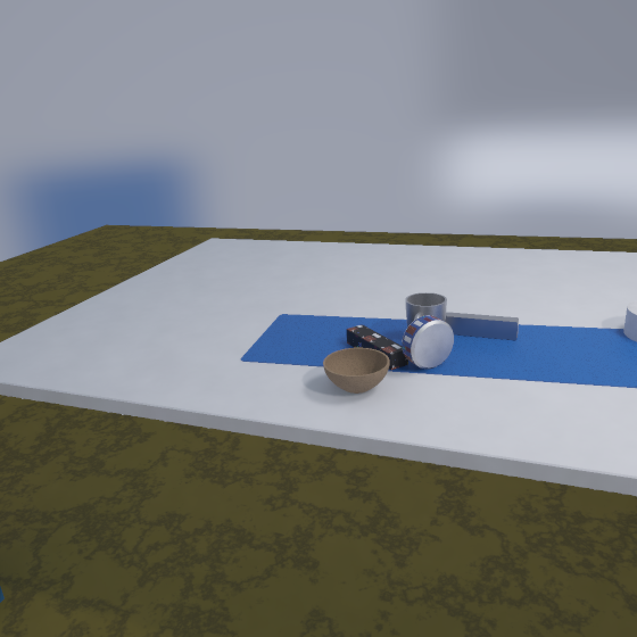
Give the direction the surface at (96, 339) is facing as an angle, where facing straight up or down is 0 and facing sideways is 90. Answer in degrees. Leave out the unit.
0
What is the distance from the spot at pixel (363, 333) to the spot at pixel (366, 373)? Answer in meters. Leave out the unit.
0.115
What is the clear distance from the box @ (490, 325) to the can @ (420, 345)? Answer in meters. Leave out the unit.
0.096
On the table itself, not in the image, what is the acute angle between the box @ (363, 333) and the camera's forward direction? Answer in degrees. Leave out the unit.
28
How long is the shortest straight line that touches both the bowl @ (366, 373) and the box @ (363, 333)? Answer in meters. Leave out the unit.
0.024
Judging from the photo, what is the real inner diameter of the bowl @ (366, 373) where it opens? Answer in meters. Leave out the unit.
0.097
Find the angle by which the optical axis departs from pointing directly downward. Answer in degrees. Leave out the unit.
69
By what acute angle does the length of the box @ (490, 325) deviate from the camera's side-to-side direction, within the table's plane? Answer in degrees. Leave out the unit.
22
